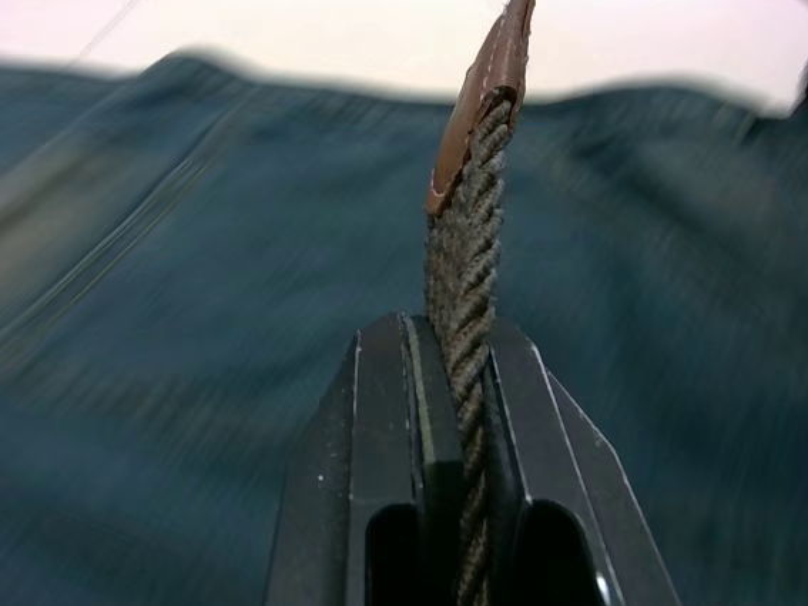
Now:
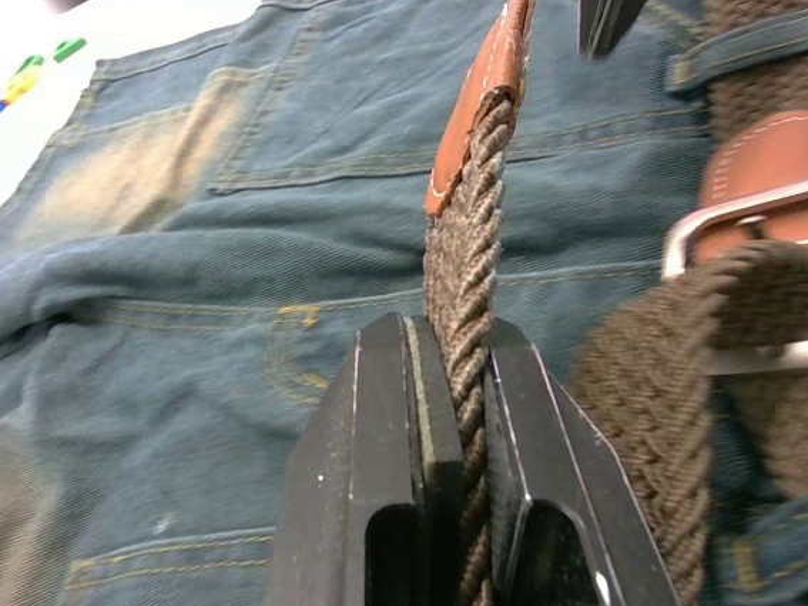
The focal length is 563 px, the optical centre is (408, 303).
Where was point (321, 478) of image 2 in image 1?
on the gripper
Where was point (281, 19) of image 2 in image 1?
[184, 99]
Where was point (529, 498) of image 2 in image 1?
on the gripper
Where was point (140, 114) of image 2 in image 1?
out of view
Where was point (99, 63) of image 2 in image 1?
out of view
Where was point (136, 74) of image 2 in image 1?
out of view
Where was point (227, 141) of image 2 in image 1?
[42, 274]
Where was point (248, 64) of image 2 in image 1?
[117, 149]
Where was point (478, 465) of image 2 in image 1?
on the gripper
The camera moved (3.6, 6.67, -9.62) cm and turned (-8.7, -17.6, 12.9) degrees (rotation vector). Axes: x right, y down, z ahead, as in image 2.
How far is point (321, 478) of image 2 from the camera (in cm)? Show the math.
Same point in image 1: it moves with the camera, so can't triangulate
Depth by eye ≈ 6.0 cm
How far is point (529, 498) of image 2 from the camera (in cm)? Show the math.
Same point in image 1: it moves with the camera, so can't triangulate
Depth by eye ≈ 5.7 cm
